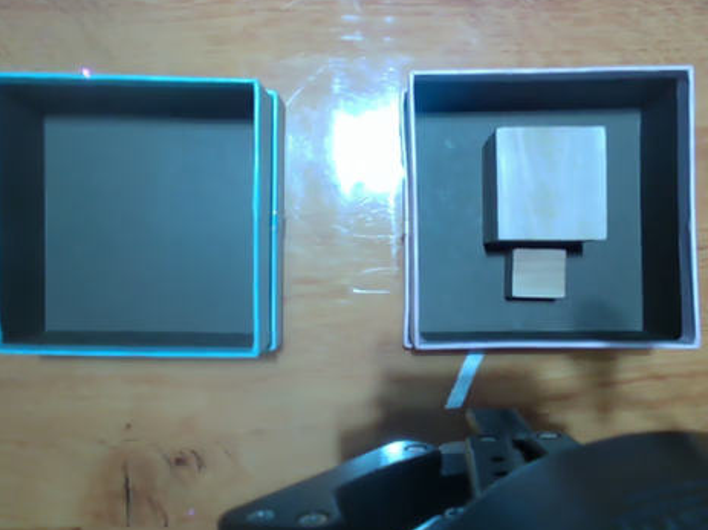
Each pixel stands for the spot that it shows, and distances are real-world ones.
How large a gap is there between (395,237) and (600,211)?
12.8 cm

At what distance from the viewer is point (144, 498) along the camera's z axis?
44.5cm

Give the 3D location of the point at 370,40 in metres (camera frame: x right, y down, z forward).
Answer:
(0.011, -0.141, 0.433)

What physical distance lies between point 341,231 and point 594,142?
160mm

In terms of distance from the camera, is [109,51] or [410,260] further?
[109,51]

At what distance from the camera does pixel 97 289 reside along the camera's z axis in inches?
17.19

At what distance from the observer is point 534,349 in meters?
0.436

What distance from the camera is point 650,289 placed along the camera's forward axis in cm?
41.1

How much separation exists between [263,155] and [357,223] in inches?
3.33

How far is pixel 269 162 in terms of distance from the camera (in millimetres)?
396

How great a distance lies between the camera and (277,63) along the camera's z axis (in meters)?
0.435

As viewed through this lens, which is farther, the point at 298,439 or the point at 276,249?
the point at 298,439

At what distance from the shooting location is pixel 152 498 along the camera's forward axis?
0.445 metres

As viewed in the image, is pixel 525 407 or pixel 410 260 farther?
pixel 525 407

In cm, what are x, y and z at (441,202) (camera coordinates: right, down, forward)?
(5.4, -3.9, 42.9)

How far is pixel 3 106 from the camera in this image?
38.5 cm

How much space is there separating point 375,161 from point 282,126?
6.2cm

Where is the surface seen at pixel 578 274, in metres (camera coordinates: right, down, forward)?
(0.139, 0.006, 0.425)

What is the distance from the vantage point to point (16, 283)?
0.402m

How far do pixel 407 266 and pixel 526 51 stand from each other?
0.156m

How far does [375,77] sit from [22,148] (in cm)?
21.2
